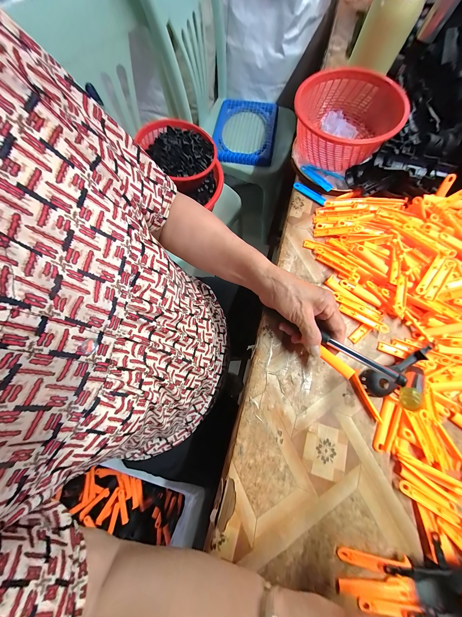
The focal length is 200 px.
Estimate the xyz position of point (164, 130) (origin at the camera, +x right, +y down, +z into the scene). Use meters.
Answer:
(-0.201, -0.539, 0.601)

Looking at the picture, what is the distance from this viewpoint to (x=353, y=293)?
0.332 meters

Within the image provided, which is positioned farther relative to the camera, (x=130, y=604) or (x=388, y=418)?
(x=388, y=418)

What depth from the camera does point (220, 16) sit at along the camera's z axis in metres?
0.688

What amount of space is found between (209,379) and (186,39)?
0.959 meters

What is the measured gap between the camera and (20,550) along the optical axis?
0.151m

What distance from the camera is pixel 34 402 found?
141mm

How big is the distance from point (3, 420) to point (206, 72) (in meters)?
1.135

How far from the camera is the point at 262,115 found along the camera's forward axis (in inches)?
32.78

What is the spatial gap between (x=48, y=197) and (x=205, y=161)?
0.555 m

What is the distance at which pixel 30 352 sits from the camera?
137 millimetres

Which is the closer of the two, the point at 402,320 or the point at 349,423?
the point at 349,423

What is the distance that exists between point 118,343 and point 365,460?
34.7 cm

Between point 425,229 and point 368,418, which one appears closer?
point 368,418

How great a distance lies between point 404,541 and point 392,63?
82.0 centimetres

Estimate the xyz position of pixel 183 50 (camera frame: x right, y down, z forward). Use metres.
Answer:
(-0.141, -0.770, 0.591)

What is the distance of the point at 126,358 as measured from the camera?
0.193 meters

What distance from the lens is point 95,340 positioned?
6.75 inches

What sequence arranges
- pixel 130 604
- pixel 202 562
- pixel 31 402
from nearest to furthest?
pixel 31 402, pixel 130 604, pixel 202 562

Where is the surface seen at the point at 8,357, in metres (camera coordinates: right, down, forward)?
(-0.145, 0.032, 0.129)

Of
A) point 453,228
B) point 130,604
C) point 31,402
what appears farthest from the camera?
point 453,228

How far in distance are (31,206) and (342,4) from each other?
1049 mm

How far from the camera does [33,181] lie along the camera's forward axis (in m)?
0.139
